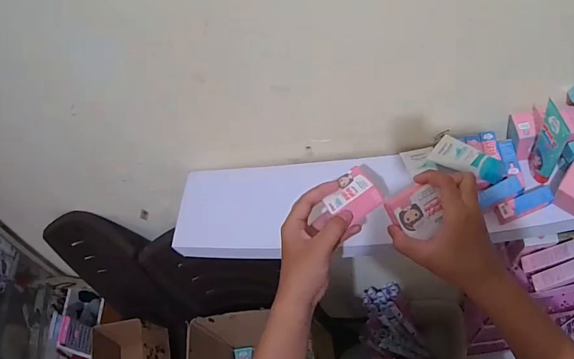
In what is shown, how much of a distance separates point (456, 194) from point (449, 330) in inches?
43.00

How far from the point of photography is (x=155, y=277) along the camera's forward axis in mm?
1008

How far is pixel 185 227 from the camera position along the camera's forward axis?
2.219 feet

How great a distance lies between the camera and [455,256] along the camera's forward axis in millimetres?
397

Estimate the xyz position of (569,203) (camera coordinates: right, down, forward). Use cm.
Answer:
(37.2, 4.8, 43.7)

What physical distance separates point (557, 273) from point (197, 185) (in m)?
0.642

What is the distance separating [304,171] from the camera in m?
0.690

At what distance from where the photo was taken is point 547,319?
34.5cm

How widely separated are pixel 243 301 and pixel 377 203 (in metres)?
0.677

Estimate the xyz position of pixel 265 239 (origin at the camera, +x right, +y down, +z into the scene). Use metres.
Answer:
(-0.039, 0.104, 0.689)

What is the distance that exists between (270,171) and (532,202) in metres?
0.426

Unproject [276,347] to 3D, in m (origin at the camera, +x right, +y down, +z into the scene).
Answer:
(-0.020, 0.189, 0.421)

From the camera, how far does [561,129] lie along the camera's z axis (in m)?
0.392

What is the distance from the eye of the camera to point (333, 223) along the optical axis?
439 mm

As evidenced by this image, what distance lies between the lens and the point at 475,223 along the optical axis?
0.397m

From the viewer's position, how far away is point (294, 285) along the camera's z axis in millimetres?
442
